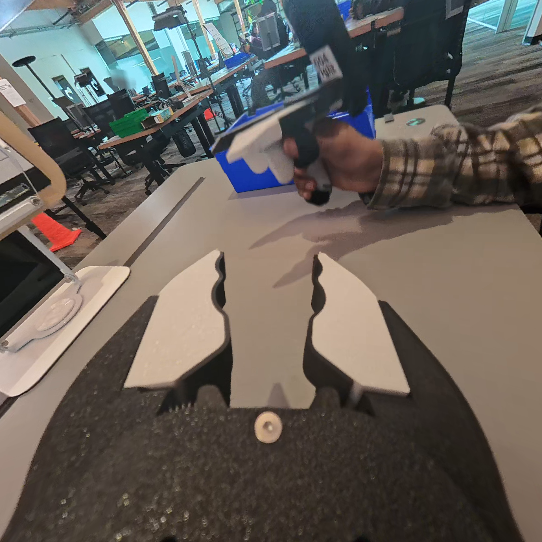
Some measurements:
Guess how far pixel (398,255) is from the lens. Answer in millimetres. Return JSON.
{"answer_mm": 266}

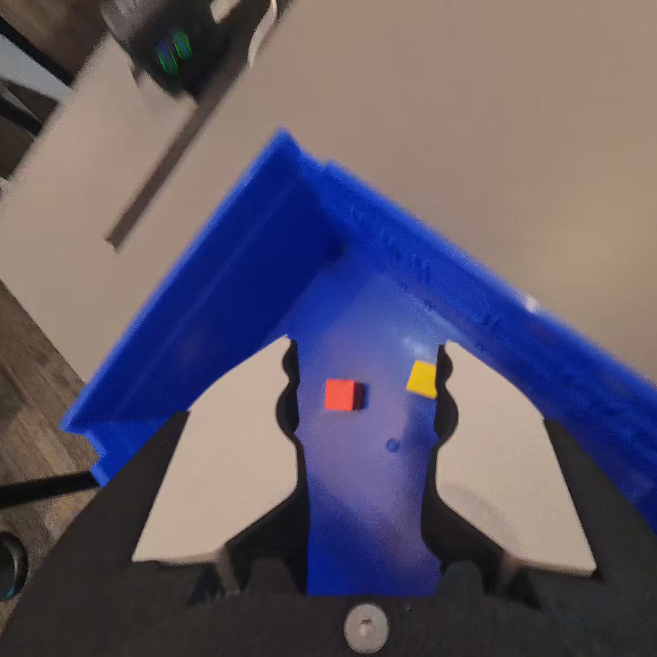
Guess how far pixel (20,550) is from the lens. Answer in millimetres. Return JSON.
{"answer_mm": 1400}

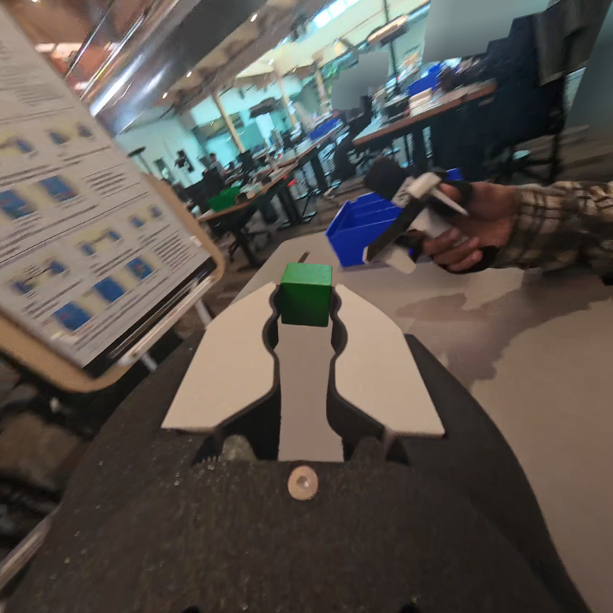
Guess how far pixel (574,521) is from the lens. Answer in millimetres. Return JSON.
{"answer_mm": 205}

